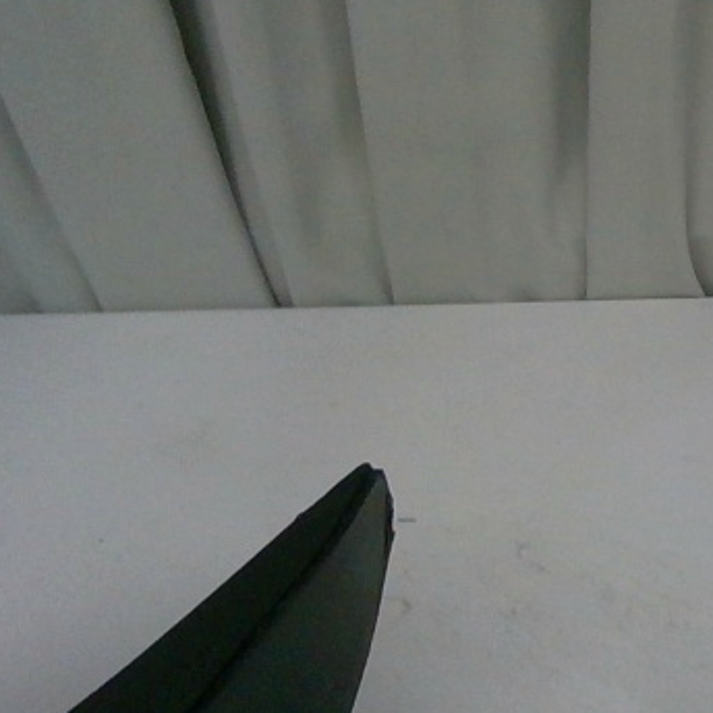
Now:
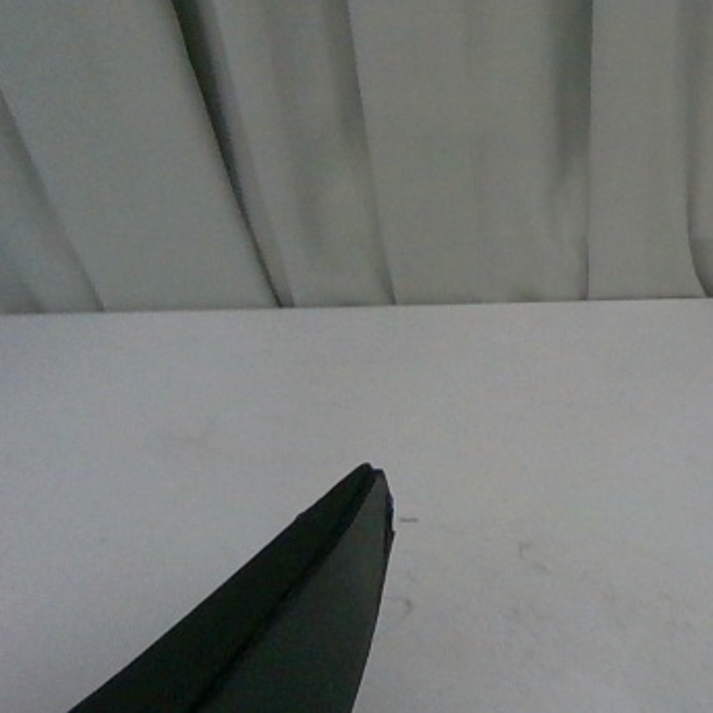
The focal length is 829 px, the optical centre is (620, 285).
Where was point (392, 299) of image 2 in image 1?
[391, 299]
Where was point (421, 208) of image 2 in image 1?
[420, 208]
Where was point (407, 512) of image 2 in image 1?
[405, 513]
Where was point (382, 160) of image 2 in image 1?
[380, 160]
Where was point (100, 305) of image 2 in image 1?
[98, 305]
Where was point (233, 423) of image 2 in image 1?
[231, 424]
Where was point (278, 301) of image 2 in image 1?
[277, 301]
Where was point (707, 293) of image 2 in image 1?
[706, 292]
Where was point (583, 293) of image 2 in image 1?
[581, 292]
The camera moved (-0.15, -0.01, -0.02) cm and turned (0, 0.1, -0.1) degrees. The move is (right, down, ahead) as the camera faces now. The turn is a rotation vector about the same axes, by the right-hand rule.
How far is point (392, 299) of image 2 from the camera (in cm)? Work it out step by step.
In image 1: (391, 299)
Lens distortion: small
Corrected for the turn = (391, 299) rotated by (0, -0.1, 0.1) degrees = (389, 299)
Disparity in x = 389 - 392 = -3 px, too small to triangulate
Estimated depth: about 60.6 cm
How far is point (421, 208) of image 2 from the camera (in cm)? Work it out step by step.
In image 1: (420, 208)
Lens distortion: small
Corrected for the turn = (420, 208) rotated by (0, -0.1, 0.1) degrees = (419, 208)
Disparity in x = 419 - 421 = -2 px, too small to triangulate
Estimated depth: about 55.1 cm
